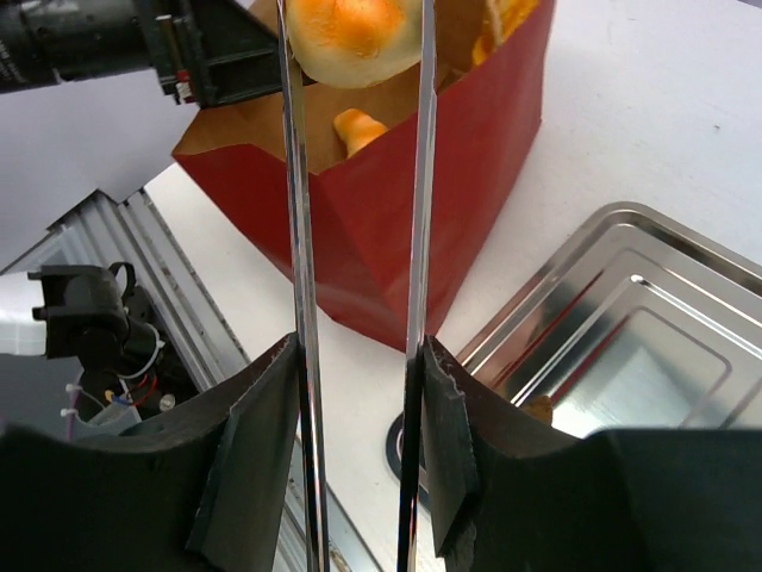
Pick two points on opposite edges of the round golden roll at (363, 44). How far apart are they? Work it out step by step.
Real size ≈ 4.7 cm
Edge pixels: (291, 44), (420, 44)
Size in the image = 420 − 291 = 129 px
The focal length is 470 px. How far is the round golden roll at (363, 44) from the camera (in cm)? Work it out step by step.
Depth = focal length × real size ÷ size in the image = 470 × 4.7 ÷ 129 = 17.1 cm
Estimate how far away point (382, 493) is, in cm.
41.6
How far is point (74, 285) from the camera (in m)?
0.437
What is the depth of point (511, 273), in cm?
47.3
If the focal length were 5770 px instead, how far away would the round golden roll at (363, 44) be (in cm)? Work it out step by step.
Depth = focal length × real size ÷ size in the image = 5770 × 4.7 ÷ 129 = 210.2 cm
